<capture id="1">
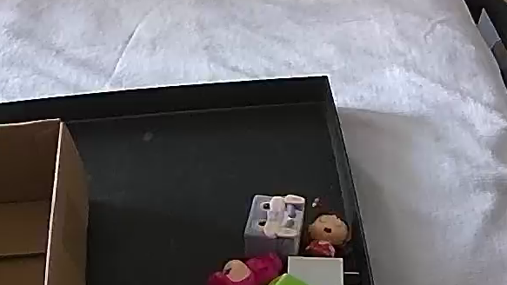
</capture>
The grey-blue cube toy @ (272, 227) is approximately 4.6 centimetres in width.
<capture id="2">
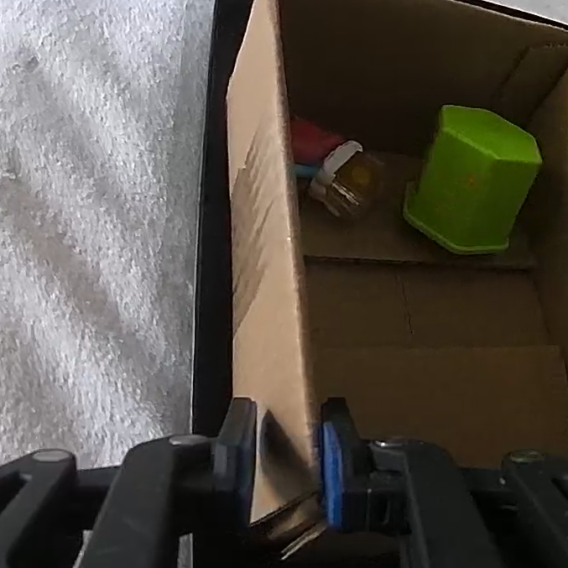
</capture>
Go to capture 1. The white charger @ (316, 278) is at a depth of 49.9 centimetres.
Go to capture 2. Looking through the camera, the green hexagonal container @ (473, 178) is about 24.8 centimetres away.
